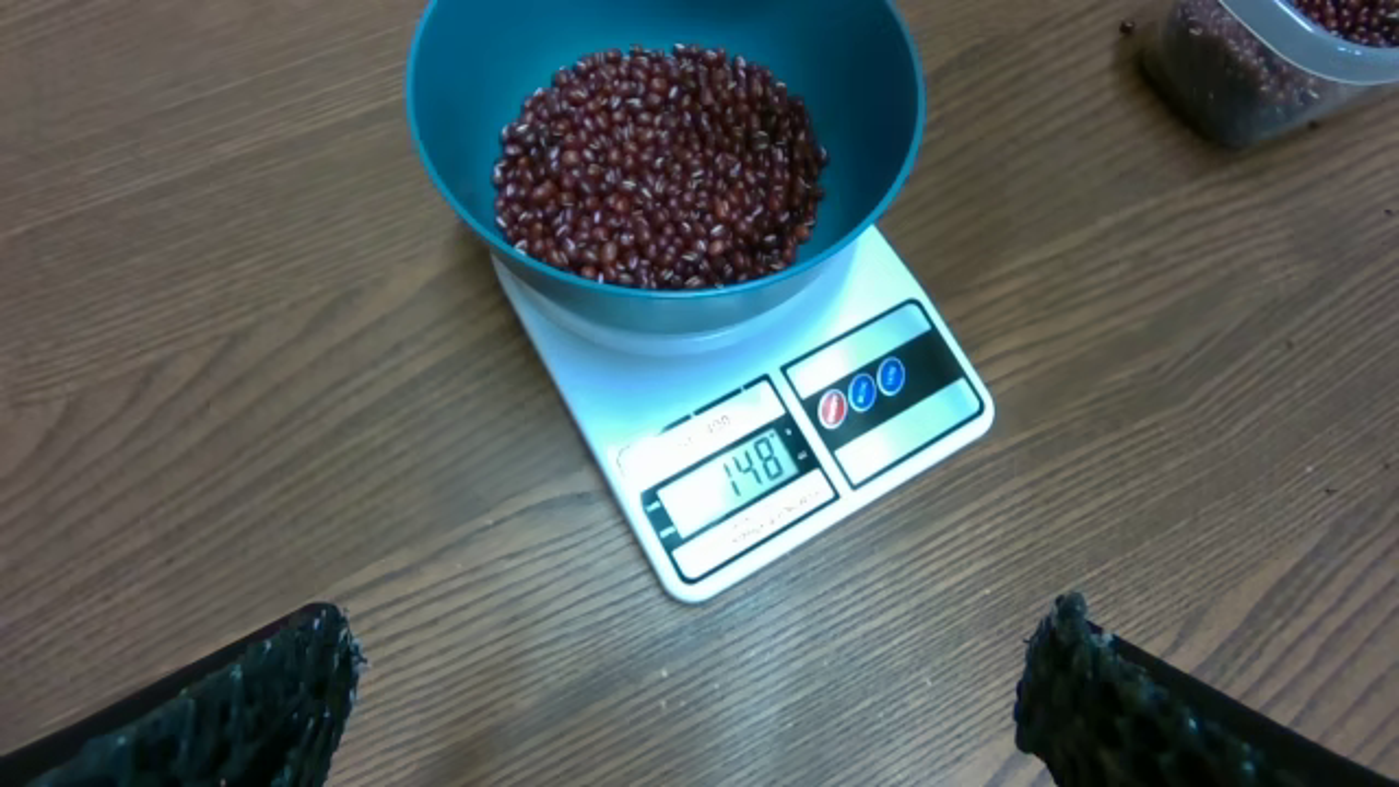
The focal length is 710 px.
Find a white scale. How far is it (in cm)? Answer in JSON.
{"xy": [766, 423], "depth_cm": 27.4}
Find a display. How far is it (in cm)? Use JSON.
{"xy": [755, 466], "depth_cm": 26.9}
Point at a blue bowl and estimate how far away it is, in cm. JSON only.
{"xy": [833, 44], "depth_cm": 27.0}
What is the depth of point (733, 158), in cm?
27.4
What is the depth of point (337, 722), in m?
0.09
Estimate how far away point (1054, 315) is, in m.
0.32
